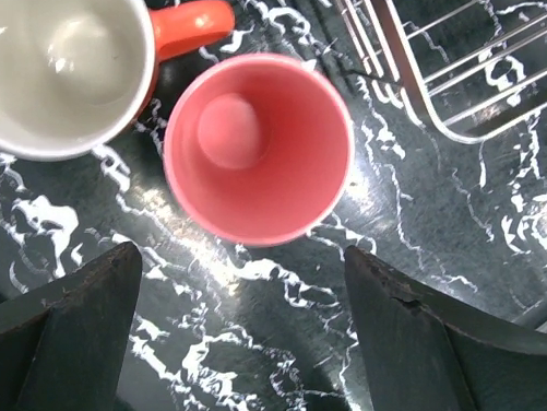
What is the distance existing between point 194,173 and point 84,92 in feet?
0.295

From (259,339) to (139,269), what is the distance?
194mm

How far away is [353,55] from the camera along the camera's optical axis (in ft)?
0.907

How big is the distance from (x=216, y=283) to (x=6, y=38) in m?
0.192

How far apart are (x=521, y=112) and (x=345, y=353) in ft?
0.718

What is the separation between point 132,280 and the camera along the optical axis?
0.135 metres

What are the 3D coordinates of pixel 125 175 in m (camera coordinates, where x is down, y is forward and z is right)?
(-0.019, 0.267, -0.095)

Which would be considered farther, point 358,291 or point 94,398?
point 358,291

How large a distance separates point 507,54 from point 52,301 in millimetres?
318

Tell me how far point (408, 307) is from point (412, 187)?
0.227m

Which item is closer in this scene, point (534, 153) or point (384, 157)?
point (384, 157)

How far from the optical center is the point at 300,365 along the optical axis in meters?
0.329

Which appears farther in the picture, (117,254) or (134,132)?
(134,132)

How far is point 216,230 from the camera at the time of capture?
0.177 m

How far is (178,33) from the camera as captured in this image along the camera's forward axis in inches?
6.75

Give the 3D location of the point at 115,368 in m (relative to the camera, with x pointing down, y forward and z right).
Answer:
(0.046, 0.119, -0.045)

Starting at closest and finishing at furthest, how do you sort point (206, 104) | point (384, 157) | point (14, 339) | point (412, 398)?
point (14, 339) < point (412, 398) < point (206, 104) < point (384, 157)

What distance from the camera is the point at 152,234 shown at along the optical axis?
28.1 cm

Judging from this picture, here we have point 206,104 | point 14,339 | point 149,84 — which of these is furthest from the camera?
point 206,104

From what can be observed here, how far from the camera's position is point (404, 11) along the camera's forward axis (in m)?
0.276

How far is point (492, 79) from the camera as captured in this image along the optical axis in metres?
0.299

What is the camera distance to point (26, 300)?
3.47 inches

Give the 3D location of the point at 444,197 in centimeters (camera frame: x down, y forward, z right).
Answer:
(-0.6, 31.6, 12.4)
